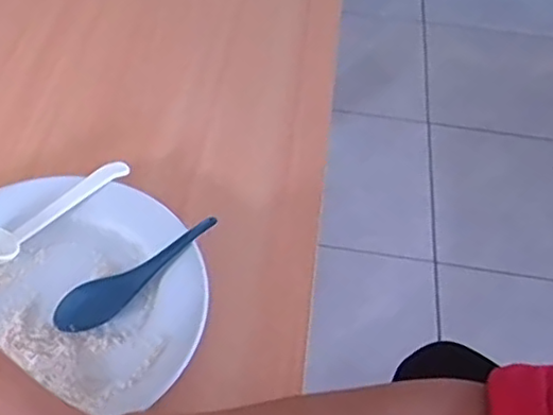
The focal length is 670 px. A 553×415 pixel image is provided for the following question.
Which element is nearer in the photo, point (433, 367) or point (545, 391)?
point (545, 391)

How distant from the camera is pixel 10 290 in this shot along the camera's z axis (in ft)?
1.173

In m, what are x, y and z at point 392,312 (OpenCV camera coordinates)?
(0.207, 0.190, 1.234)

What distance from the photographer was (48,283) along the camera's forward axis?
1.190ft

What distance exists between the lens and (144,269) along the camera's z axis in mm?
375

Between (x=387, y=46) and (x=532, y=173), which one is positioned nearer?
(x=532, y=173)

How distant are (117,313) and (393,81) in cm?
152.0

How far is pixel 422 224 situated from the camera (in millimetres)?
1352

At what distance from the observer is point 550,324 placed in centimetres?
128.9

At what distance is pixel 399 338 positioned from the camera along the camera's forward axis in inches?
47.63

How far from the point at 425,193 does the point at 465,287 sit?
0.208 m

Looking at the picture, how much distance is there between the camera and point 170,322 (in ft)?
1.140

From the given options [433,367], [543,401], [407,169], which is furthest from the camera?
[407,169]

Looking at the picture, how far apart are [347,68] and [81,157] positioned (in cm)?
135.2

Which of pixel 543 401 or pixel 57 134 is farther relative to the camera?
pixel 57 134

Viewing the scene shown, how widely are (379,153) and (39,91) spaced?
1.060 meters

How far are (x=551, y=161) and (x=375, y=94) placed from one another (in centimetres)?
43.8

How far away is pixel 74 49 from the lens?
1.622 ft

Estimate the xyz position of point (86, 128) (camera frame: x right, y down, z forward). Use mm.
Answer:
(-130, -54, 454)

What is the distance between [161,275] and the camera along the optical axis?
0.372 metres

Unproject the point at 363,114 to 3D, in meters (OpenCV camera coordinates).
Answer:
(0.196, -0.212, 1.540)

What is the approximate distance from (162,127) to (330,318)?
2.571ft

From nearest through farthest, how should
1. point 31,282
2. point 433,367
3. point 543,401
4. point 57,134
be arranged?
point 543,401 < point 31,282 < point 57,134 < point 433,367
